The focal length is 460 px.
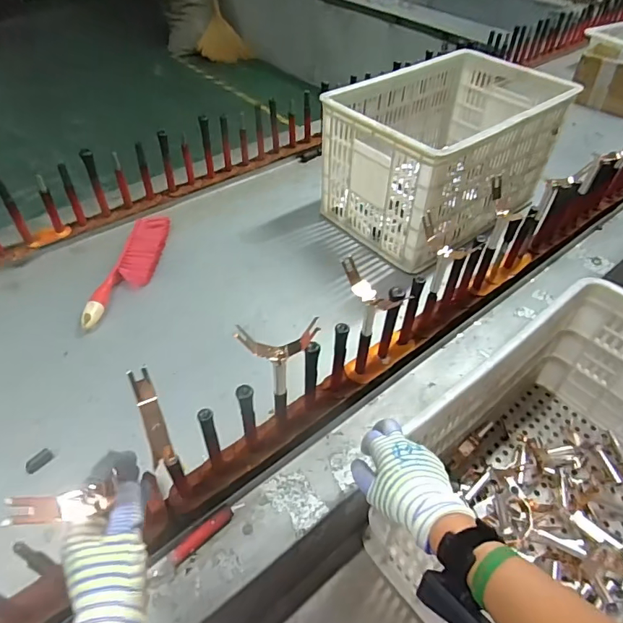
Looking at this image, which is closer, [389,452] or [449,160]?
[389,452]

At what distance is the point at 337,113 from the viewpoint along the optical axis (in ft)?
2.859

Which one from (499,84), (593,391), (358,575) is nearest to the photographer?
(358,575)

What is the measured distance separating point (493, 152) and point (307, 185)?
0.442 m

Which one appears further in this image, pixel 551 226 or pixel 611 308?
pixel 551 226

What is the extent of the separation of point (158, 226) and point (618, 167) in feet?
3.291

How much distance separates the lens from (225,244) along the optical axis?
100.3 cm

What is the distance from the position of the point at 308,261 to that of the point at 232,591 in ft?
1.995

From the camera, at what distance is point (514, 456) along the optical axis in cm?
82.7

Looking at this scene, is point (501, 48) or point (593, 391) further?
point (501, 48)

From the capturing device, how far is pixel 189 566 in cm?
55.1

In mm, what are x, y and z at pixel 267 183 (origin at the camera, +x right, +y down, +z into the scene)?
(-114, -328, 1177)

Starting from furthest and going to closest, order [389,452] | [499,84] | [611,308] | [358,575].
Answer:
[499,84], [611,308], [358,575], [389,452]

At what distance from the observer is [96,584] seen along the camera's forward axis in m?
0.348

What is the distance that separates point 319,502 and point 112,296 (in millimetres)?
521

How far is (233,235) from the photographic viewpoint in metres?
1.027

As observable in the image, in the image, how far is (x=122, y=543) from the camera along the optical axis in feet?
1.191

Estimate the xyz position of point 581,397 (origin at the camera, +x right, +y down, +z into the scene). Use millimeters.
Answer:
(523, 166, 893)

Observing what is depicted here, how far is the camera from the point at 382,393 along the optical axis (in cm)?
73.0

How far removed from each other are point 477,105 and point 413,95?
0.213 metres

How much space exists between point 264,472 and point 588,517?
543 millimetres

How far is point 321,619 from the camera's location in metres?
0.664

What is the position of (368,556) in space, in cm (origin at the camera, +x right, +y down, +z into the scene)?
(8.8, 37.9, 71.3)
